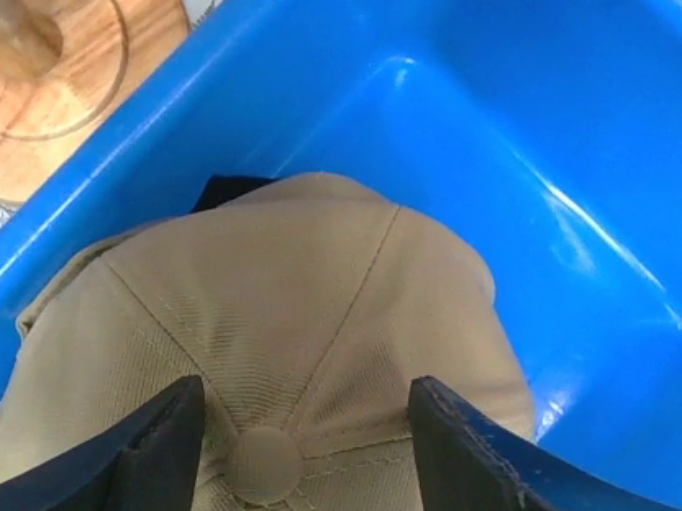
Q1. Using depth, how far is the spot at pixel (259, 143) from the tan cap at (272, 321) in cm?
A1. 16.0 cm.

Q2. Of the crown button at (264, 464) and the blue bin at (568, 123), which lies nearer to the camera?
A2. The crown button.

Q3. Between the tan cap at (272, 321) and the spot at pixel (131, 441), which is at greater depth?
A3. The tan cap at (272, 321).

